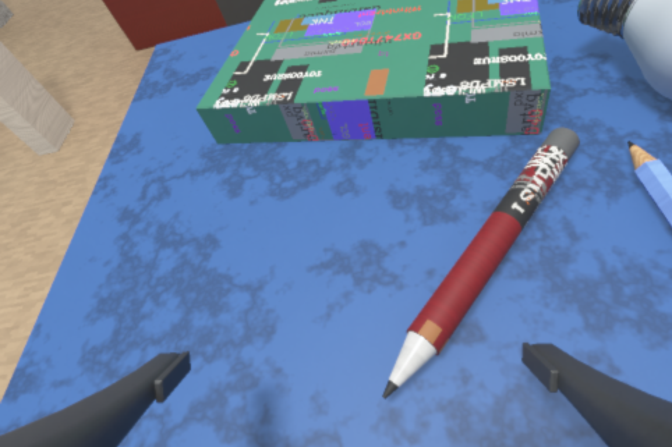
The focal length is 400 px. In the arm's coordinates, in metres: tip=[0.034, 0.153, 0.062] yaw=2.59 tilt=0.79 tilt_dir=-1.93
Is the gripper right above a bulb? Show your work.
Bulb: pixel (660, 27)
Going straight down, the gripper lands at: (377, 391)
Offset right in the image ≈ 0.127 m
Offset up in the image ≈ 0.122 m
Image right, in the arm's axes = (cos(yaw), sin(yaw)) = (cos(2.59), sin(2.59)) = (-0.852, 0.524)
Image up, in the arm's axes = (-sin(yaw), cos(yaw)) = (-0.524, -0.852)
Move = offset right * image right + offset up * image up = 0.127 * (-0.852, 0.524) + 0.122 * (-0.524, -0.852) = (-0.172, -0.037) m
Goal = tip + move = (0.034, 0.153) + (-0.172, -0.037) = (-0.138, 0.116) m
Distance to move = sqrt((-0.172)^2 + (-0.037)^2) = 0.176 m
Lined up (within 0.02 m)? 0.176 >= 0.02, so no
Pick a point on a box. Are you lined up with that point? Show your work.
Box: pixel (388, 56)
Going straight down, the gripper lands at: (377, 391)
Offset right in the image ≈ 0.018 m
Offset up in the image ≈ 0.157 m
Image right, in the arm's axes = (cos(yaw), sin(yaw)) = (cos(2.59), sin(2.59)) = (-0.852, 0.524)
Image up, in the arm's axes = (-sin(yaw), cos(yaw)) = (-0.524, -0.852)
Move = offset right * image right + offset up * image up = 0.018 * (-0.852, 0.524) + 0.157 * (-0.524, -0.852) = (-0.098, -0.124) m
Goal = tip + move = (0.034, 0.153) + (-0.098, -0.124) = (-0.064, 0.029) m
Distance to move = sqrt((-0.098)^2 + (-0.124)^2) = 0.158 m
Lined up (within 0.02 m)? 0.158 >= 0.02, so no
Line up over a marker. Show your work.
Marker: pixel (481, 258)
Going straight down, the gripper lands at: (377, 391)
Offset right in the image ≈ 0.042 m
Offset up in the image ≈ 0.039 m
Image right, in the arm's axes = (cos(yaw), sin(yaw)) = (cos(2.59), sin(2.59)) = (-0.852, 0.524)
Image up, in the arm's axes = (-sin(yaw), cos(yaw)) = (-0.524, -0.852)
Move = offset right * image right + offset up * image up = 0.042 * (-0.852, 0.524) + 0.039 * (-0.524, -0.852) = (-0.056, -0.011) m
Goal = tip + move = (0.034, 0.153) + (-0.056, -0.011) = (-0.022, 0.142) m
Distance to move = sqrt((-0.056)^2 + (-0.011)^2) = 0.057 m
Lined up already (within 0.02 m)? 0.057 >= 0.02, so no
